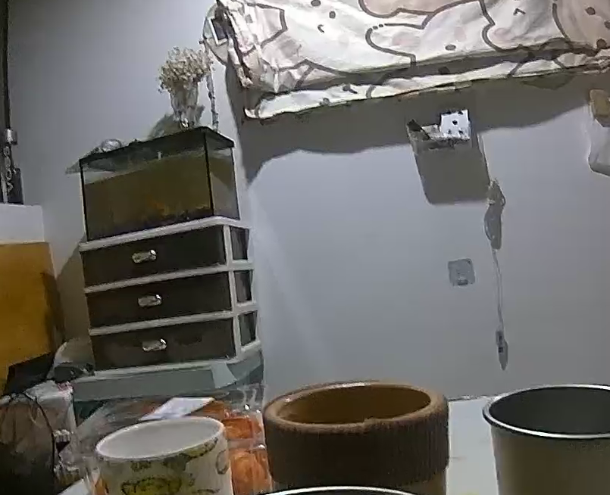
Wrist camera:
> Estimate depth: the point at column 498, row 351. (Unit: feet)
4 feet
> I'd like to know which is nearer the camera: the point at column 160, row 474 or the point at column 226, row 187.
the point at column 160, row 474
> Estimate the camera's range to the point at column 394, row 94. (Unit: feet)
4 feet
